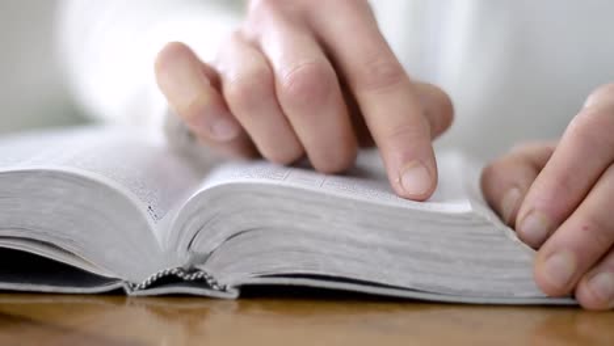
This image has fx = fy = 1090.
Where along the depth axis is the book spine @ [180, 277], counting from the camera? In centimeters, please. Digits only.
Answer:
40.9
